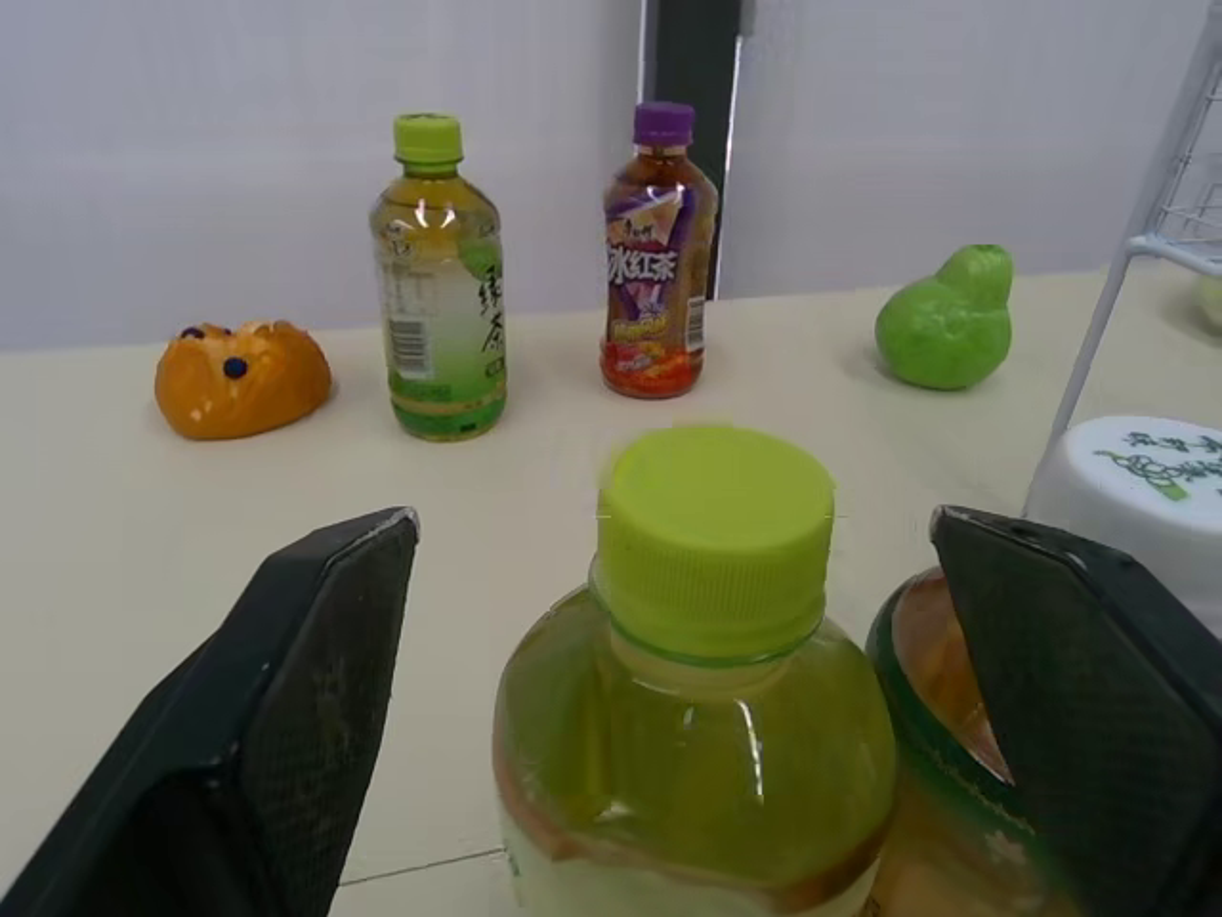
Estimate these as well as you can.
What's the biggest dimension of the purple-capped bottle at pixel (x=659, y=205)?
[A] 2.1 inches [B] 3.6 inches [C] 6.0 inches [D] 1.3 inches
C
What's the biggest dimension of the green-capped bottle at pixel (x=434, y=224)?
[A] 3.9 inches [B] 2.5 inches [C] 6.1 inches
C
What's the grasp width for the green-capped bottle at pixel (x=434, y=224)?
[A] 4.5 inches [B] 2.3 inches [C] 1.1 inches
B
Find the distance between the purple-capped bottle at pixel (x=659, y=205) and the camera.
[A] 30.6 inches [B] 15.0 inches
B
Hey, how wide's the purple-capped bottle at pixel (x=659, y=205)?
[A] 2.1 inches [B] 4.6 inches
A
What is the direct line distance between the white cap at pixel (x=1131, y=486) and the green-capped bottle at pixel (x=434, y=224)?
[A] 12.2 inches [B] 6.2 inches [C] 1.6 inches [D] 3.1 inches
A
